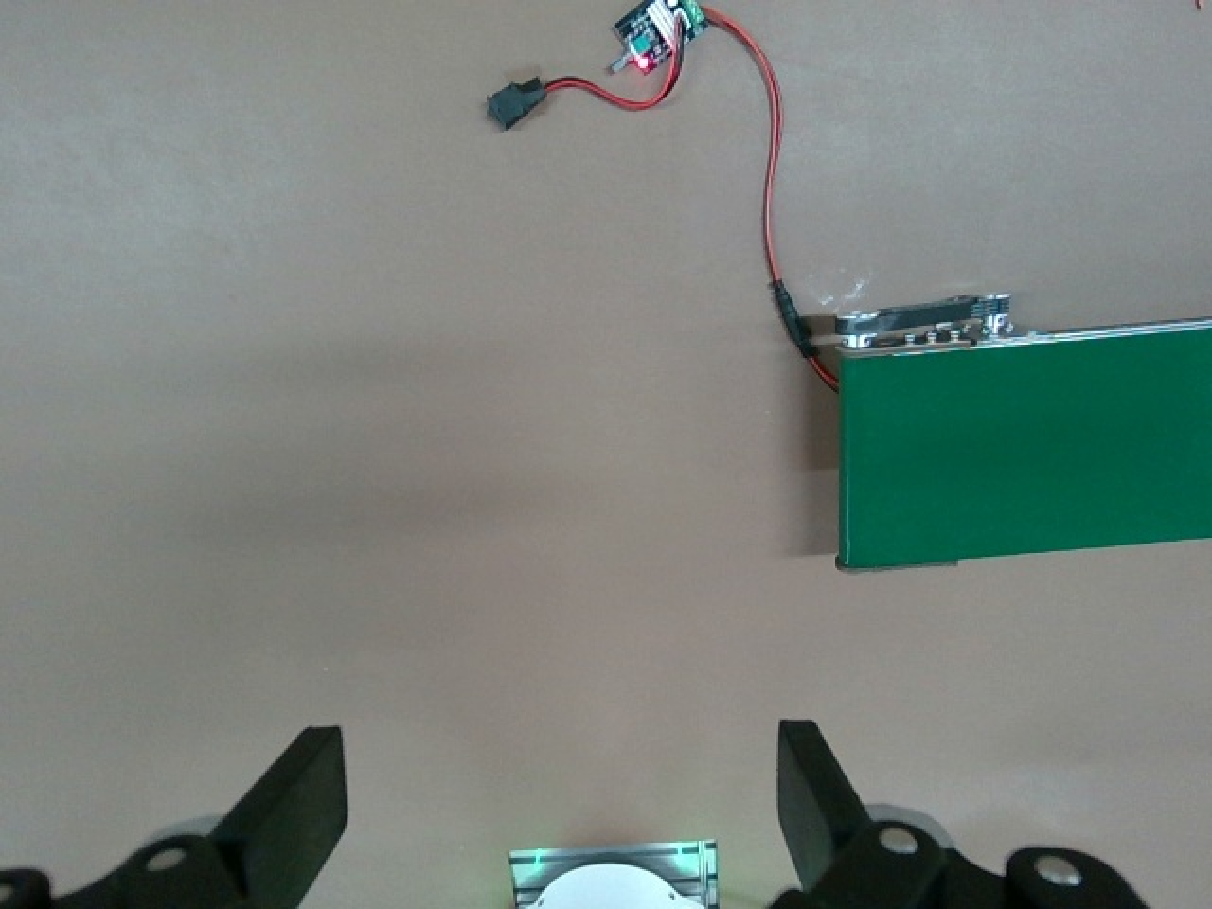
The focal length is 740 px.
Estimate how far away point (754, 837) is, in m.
0.69
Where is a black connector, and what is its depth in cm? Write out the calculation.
Pixel: (516, 99)
Endpoints: (492, 118), (540, 81)
Size in pixels = √((540 - 492)² + (118 - 81)²) = 61 px
Actual size ≈ 3.9 cm
Distance = focal length × actual size / size in pixels = 740 × 3.9 / 61 = 47.3 cm
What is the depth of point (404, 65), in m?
0.47
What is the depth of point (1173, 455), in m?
0.49
